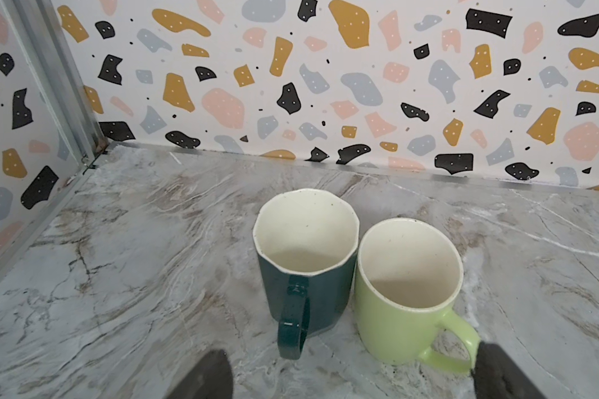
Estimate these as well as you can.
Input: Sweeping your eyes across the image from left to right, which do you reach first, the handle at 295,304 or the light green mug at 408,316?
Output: the handle
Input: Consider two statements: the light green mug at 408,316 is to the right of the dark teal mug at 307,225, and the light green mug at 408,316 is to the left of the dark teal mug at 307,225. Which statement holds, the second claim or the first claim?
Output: the first claim
